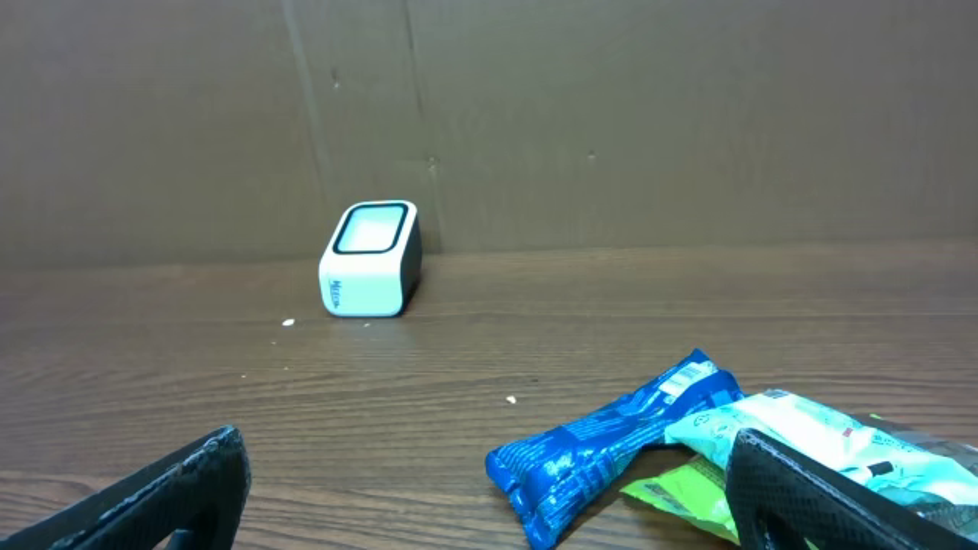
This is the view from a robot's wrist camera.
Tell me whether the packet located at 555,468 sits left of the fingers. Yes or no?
no

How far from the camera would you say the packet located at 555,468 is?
282 millimetres

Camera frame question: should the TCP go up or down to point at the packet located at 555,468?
down

